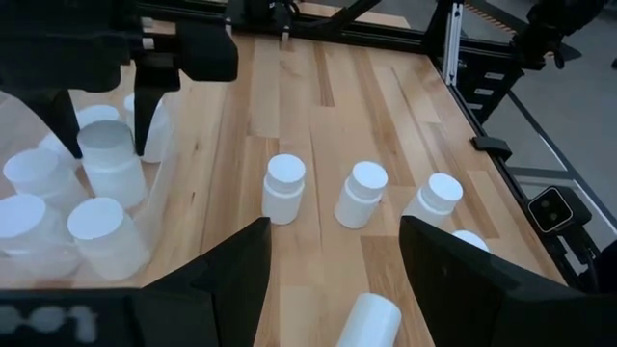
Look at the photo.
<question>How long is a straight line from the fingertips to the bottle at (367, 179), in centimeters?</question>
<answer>19.7</answer>
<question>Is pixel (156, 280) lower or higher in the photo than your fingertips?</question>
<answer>lower</answer>
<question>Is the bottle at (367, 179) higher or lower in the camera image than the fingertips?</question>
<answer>higher</answer>
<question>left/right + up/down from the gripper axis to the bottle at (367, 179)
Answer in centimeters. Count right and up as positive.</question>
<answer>4.4, -5.0</answer>
